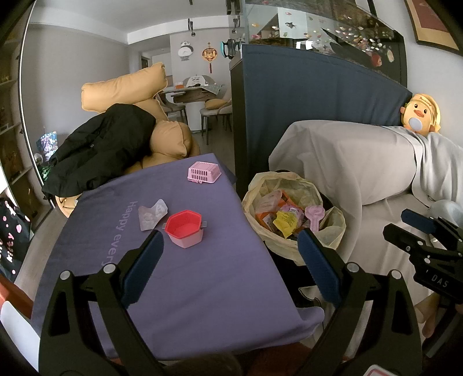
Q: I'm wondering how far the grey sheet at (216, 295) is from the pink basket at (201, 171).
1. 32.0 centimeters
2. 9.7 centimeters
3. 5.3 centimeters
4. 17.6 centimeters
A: 1
